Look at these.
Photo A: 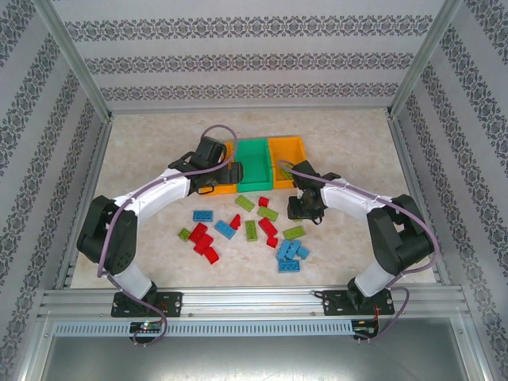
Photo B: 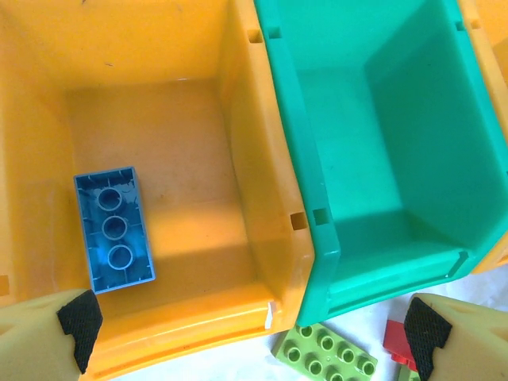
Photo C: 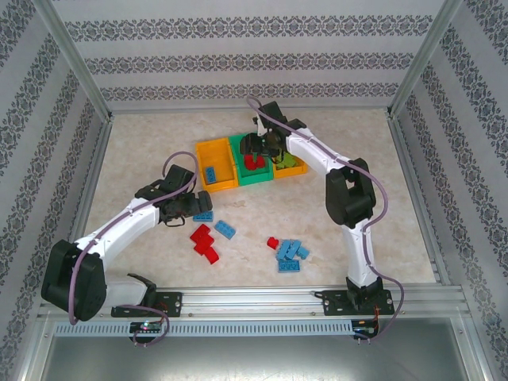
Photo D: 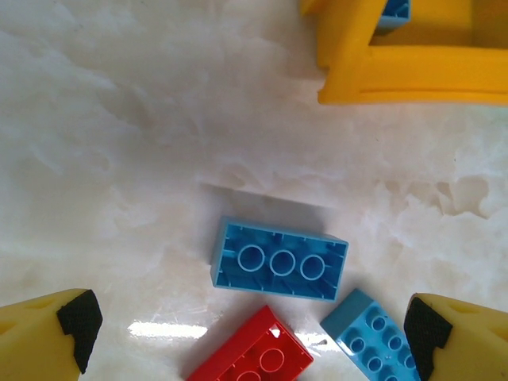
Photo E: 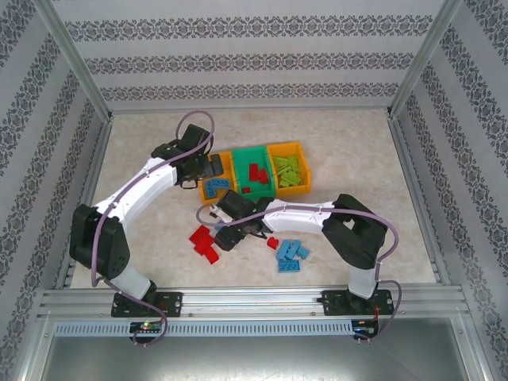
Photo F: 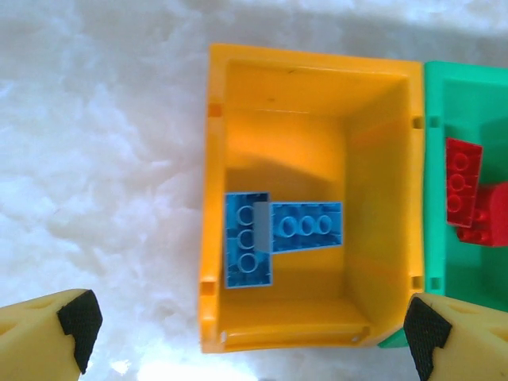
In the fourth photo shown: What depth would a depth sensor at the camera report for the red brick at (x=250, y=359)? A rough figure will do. 16 cm.
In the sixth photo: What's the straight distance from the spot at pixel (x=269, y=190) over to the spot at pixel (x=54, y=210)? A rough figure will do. 15 cm.
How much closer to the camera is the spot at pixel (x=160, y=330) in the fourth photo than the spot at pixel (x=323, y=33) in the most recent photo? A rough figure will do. 8 cm.
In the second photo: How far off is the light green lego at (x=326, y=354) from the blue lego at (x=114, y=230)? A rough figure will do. 15 cm.
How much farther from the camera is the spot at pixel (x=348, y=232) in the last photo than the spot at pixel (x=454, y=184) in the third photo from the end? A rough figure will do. 4 cm.
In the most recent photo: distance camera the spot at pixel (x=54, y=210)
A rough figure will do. 22 cm.
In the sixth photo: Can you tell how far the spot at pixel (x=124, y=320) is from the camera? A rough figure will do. 22 cm.
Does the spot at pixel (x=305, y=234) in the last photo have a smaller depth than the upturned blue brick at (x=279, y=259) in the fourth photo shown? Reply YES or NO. NO.
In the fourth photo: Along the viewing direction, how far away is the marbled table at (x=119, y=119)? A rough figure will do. 15 cm.
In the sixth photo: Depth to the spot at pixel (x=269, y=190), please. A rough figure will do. 24 cm.
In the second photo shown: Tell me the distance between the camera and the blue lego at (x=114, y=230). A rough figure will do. 17 cm.
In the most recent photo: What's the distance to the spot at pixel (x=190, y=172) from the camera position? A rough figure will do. 23 cm.
